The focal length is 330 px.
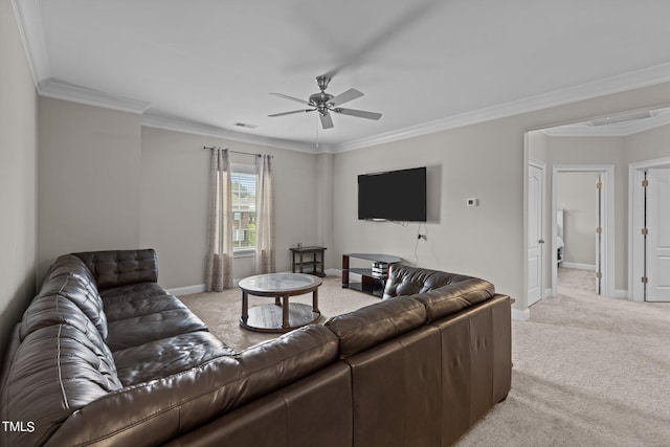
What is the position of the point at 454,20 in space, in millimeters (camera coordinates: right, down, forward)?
(845, -1431, 2297)

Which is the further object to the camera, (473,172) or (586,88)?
(473,172)

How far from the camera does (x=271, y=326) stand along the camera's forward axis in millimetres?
3613

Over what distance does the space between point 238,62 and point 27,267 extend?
2.55 meters

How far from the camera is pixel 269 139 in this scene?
592 cm

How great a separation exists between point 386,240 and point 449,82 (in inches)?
115

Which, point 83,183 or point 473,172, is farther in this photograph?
point 473,172

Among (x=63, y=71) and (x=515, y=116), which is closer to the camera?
(x=63, y=71)

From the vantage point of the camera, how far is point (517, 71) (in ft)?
10.2

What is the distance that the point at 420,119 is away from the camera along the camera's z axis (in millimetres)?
4723

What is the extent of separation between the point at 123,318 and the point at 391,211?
400 centimetres

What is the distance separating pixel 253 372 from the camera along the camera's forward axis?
41.1 inches

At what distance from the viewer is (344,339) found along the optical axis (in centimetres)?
132

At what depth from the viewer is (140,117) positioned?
4.11 m

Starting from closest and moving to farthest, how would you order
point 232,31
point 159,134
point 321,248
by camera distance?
point 232,31 → point 159,134 → point 321,248

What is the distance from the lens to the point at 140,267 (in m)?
3.71

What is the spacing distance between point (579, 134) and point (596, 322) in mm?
2861

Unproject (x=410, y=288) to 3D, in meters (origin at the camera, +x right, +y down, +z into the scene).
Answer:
(0.62, 0.53, 2.67)

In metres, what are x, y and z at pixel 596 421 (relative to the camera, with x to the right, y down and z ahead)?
(1.65, 1.25, 2.05)

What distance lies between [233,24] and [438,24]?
1.47m

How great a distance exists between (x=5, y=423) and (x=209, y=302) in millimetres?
4015

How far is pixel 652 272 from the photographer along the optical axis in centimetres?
479

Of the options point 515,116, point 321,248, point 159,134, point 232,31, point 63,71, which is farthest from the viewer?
point 321,248
